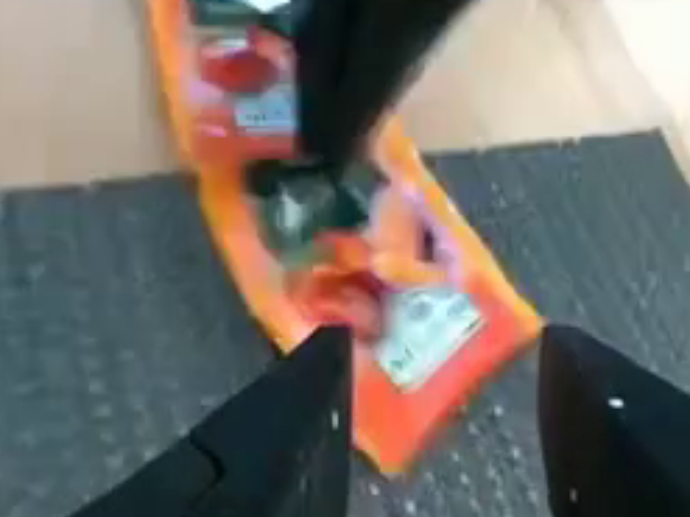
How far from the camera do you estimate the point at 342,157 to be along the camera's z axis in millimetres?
214

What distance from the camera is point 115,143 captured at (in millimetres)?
220

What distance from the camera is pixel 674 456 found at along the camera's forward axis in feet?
0.241

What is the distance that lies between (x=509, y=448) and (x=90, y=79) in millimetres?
136

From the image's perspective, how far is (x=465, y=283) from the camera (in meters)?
0.227

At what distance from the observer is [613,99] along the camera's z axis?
28.7 centimetres

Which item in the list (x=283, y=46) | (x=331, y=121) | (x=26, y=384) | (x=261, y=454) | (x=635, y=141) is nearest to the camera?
(x=261, y=454)

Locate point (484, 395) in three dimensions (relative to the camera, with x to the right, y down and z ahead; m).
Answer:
(0.033, 0.032, 0.216)

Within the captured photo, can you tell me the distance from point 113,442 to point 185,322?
0.031 meters

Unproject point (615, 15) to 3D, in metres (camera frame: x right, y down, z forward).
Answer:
(0.096, -0.086, 0.312)

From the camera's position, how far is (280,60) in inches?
9.60

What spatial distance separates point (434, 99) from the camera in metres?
0.262

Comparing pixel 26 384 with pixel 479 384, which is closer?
pixel 26 384

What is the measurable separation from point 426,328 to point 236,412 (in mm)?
141

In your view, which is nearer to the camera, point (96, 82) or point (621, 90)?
point (96, 82)

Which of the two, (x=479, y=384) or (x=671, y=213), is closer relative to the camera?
(x=479, y=384)

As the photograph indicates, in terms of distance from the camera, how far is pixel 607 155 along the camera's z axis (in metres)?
0.272

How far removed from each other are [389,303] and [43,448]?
0.083 meters

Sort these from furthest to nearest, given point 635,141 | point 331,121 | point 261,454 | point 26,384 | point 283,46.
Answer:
point 635,141, point 283,46, point 331,121, point 26,384, point 261,454

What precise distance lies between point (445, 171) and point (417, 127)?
16mm

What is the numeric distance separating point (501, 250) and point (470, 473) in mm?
63

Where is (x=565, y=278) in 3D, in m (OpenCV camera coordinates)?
(0.059, 0.005, 0.242)

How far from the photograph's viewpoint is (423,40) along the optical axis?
188mm
